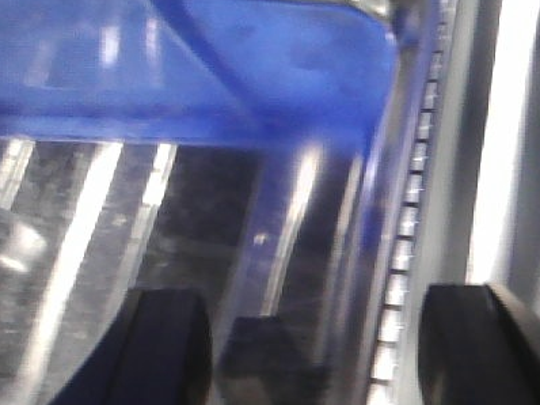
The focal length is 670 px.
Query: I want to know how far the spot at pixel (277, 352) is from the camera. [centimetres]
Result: 20.9 cm
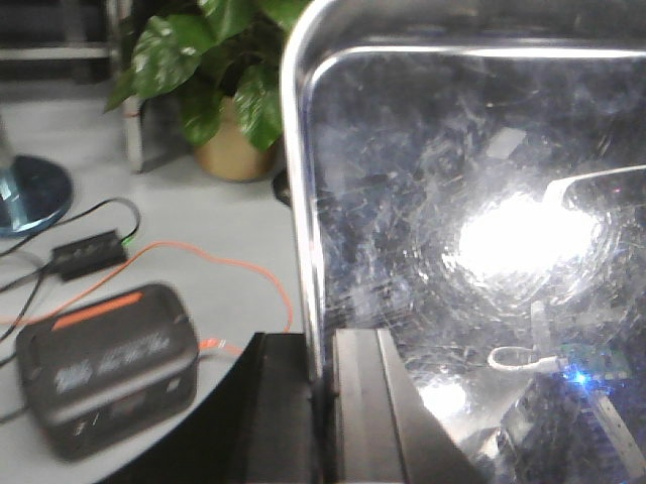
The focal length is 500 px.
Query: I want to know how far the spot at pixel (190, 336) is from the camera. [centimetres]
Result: 103.5 cm
